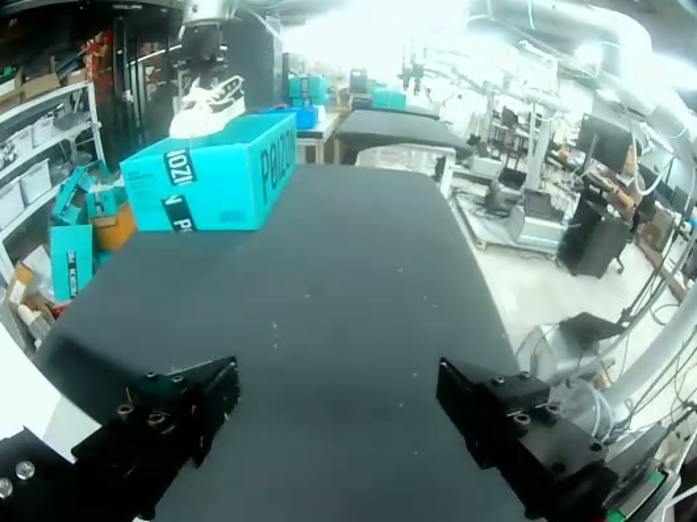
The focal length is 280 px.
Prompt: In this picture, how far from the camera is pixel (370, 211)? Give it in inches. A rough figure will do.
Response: Depth: 22 in.

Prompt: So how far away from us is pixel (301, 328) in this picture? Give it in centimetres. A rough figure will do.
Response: Close to 31 cm.

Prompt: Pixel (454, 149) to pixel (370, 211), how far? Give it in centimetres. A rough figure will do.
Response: Around 96 cm.

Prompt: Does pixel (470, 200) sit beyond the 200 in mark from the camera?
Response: No

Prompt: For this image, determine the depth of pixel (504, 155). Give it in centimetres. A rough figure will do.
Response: Depth: 320 cm.

